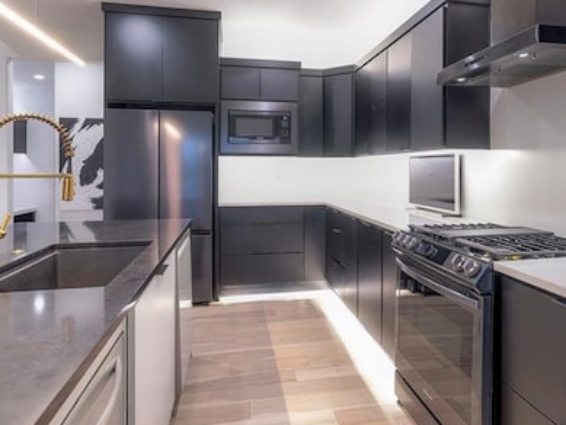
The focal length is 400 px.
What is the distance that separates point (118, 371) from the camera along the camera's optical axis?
106cm

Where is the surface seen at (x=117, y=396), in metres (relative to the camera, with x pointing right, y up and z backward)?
(-0.39, -0.44, -1.04)

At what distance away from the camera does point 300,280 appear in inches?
163

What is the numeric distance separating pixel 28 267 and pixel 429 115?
7.16ft

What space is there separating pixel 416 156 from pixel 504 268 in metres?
1.90

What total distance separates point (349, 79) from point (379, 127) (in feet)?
3.29

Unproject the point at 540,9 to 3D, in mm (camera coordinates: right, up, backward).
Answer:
(1125, 887, -1608)

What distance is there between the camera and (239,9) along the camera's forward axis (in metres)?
3.84

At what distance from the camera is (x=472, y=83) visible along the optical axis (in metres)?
2.19

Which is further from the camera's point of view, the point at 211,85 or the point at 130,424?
the point at 211,85

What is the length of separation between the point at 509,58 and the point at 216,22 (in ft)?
9.80

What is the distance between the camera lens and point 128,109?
373 centimetres

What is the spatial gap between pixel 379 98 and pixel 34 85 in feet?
16.9

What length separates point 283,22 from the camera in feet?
13.9

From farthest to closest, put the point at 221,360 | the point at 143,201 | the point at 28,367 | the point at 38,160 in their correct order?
the point at 38,160, the point at 143,201, the point at 221,360, the point at 28,367

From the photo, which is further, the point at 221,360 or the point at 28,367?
the point at 221,360

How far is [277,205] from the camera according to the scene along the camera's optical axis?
161 inches

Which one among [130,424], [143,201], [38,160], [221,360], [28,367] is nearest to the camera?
[28,367]

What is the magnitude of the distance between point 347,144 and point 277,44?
55.2 inches

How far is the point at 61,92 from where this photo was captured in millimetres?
5822

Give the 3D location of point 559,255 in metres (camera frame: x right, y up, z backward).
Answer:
(1.07, -0.16, -1.48)

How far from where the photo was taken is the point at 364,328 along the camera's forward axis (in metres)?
3.15
